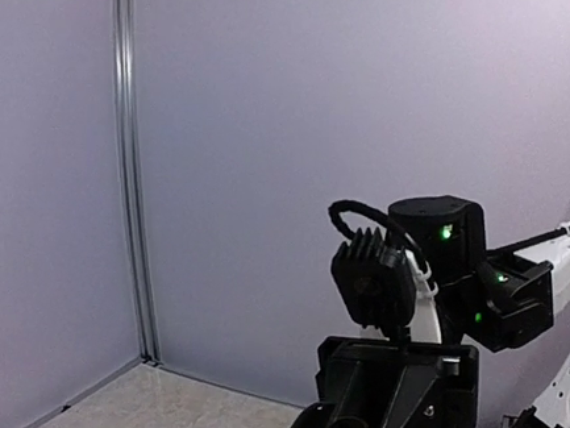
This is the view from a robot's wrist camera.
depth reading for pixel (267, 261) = 806 mm
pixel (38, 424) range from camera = 684 mm
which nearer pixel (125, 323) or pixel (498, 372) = pixel (498, 372)
